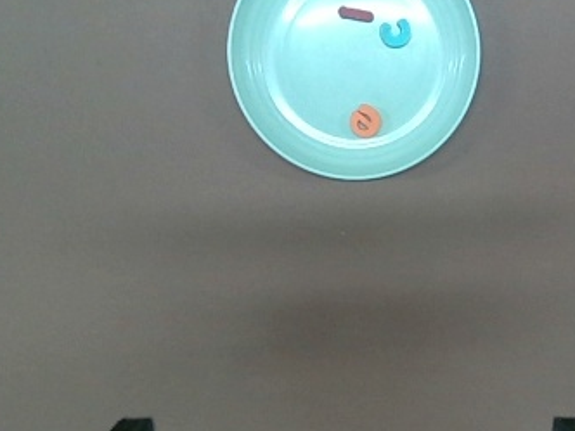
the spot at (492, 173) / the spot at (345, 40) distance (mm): 165
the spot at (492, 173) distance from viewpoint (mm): 546
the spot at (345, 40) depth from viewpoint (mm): 535
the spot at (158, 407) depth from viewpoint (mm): 625
